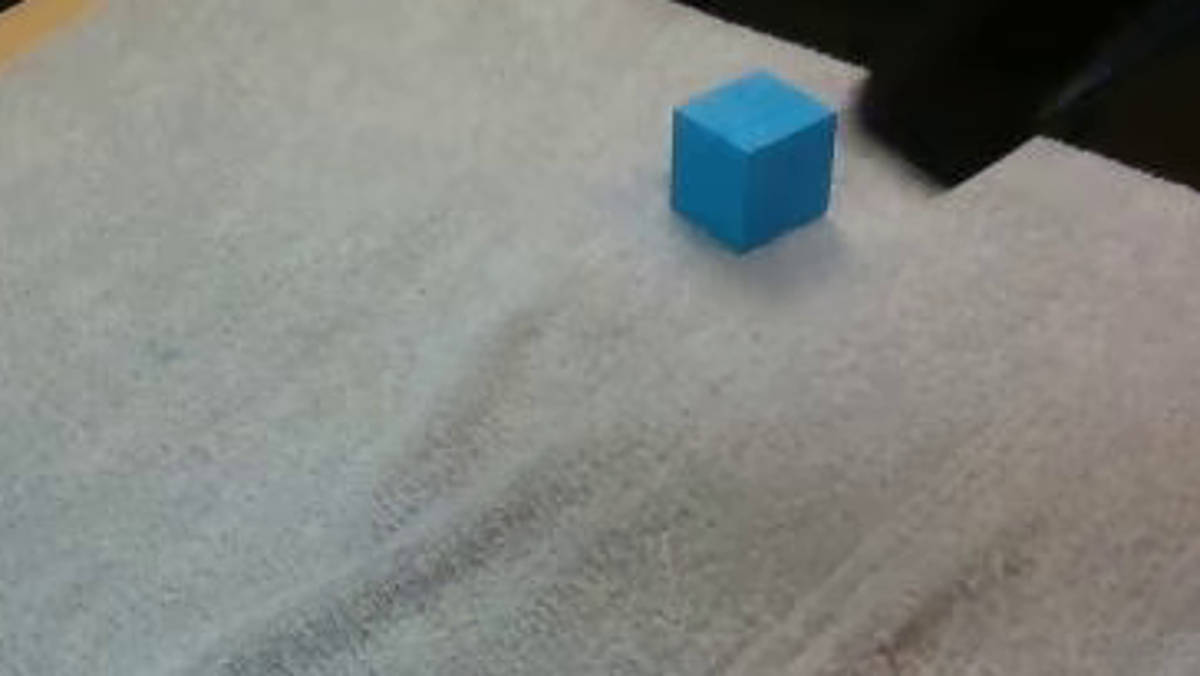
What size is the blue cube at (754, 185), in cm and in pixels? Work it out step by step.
Physical span ≈ 5.9 cm
Endpoints: (754, 74), (754, 245)
Span in pixels = 245 − 74 = 171 px
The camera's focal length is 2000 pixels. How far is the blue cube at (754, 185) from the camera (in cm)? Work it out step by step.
Distance = focal length × physical span / span in pixels = 2000 × 5.9 / 171 = 69.0 cm
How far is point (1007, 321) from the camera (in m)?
0.66
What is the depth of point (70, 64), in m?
0.82
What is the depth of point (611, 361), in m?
0.66
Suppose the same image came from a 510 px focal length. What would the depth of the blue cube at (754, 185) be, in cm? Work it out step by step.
Distance = focal length × physical span / span in pixels = 510 × 5.9 / 171 = 17.6 cm
